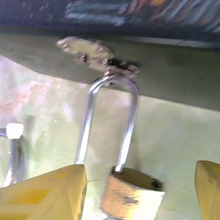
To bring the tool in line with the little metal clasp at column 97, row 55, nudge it left.
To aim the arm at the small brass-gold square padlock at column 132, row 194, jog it 0.00 m to the left and 0.02 m down.
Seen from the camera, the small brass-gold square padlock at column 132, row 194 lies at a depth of 0.11 m.
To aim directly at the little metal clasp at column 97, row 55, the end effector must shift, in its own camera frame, up.
